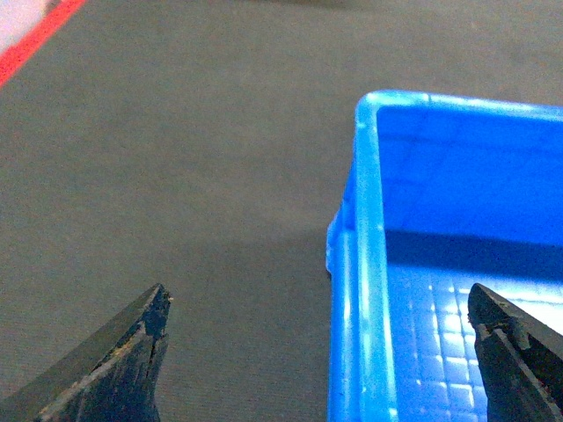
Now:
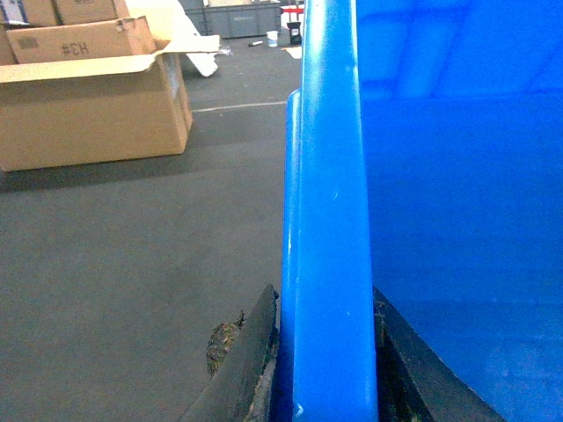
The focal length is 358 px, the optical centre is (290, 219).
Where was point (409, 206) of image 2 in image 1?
out of view
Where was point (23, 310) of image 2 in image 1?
[226, 131]
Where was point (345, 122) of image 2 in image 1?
moved
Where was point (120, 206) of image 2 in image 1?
[300, 50]
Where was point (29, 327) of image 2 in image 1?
[236, 148]
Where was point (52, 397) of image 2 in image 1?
[275, 217]
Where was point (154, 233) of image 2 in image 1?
[343, 87]
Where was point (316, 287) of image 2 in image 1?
moved
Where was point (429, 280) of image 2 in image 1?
out of view
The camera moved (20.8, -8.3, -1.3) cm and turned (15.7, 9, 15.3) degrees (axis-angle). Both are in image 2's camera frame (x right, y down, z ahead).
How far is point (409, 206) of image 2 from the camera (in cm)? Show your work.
In image 1: out of view, so can't triangulate
Estimated depth ≈ 25.0 cm
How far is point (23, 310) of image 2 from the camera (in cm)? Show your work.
In image 1: (226, 131)
Lens distortion: small
Without the rotation = (226, 131) rotated by (-15.7, -9, -15.3) degrees = (160, 256)
Shift in x = 160 - 23 = 137 px
Pixels from centre = 160 - 290 = -130 px
Depth = (focal length · move right - pixels from centre · move ahead) / shift = (358 · 20.8 - (-130) · (-1.3)) / 137 = (7446.4 - 169) / 137 = 7277.4 / 137 = 53.1 cm
